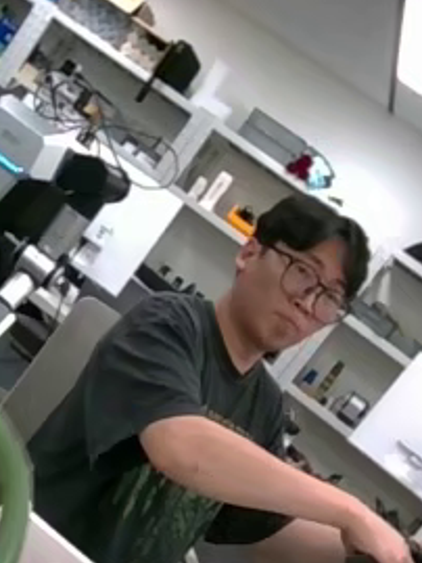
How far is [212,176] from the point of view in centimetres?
609.4

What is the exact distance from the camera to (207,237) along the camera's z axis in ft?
19.79

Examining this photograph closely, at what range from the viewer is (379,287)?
5654 mm

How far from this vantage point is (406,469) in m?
2.97

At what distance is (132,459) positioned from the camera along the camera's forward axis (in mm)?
1162

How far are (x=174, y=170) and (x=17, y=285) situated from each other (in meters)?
4.03

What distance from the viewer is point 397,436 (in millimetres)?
2992

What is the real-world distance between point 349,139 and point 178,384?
508.3 centimetres

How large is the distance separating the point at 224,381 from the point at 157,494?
0.22 metres

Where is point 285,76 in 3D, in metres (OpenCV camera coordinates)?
(0.503, -1.411, 6.102)

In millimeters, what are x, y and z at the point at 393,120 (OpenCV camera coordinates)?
(1226, -1067, 5943)

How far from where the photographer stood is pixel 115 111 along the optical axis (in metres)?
6.18

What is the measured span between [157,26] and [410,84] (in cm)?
196.3

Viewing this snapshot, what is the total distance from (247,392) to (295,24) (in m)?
4.81

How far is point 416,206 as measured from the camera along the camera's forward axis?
584.0cm

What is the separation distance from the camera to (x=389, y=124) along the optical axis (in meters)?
5.95

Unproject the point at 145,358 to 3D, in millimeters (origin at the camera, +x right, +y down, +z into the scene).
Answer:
(-92, 109, 1139)
